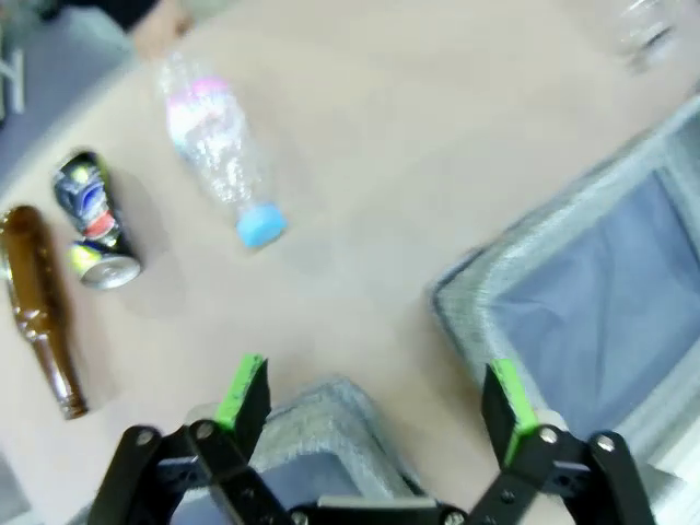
Prompt: How far is it from the plastic bottle @ column 223, row 164 over to the dark can @ column 95, row 221? I need it in cm. Round it.
Response: 11 centimetres.

Prompt: Distance of the point at column 466, row 188 from the lens? I need it in cm. Round it.
Response: 27 centimetres.

Prompt: Need depth of the point at column 564, row 291 from the camera. I need it in cm. Round it.
Response: 28 centimetres.

Prompt: What depth does the camera see the dark can @ column 95, row 221 at? I need it in cm. Round it.
Response: 25 centimetres.

Prompt: If I'm looking through this camera, how far away is the plastic bottle @ column 223, row 164? I need it in cm. Round it.
Response: 27 centimetres.

